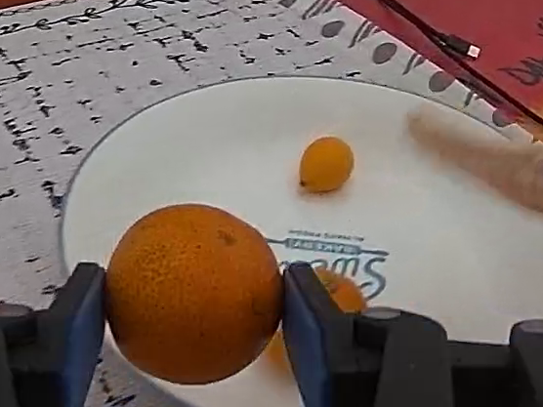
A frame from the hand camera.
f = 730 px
Query: To put the plate @ <425, 238> at the image centre by sliding the object itself, should it move right or left?
Result: Left.
Query: To centre the plate @ <425, 238> in the shot, which way should the camera pan, right or left?
Result: Right.
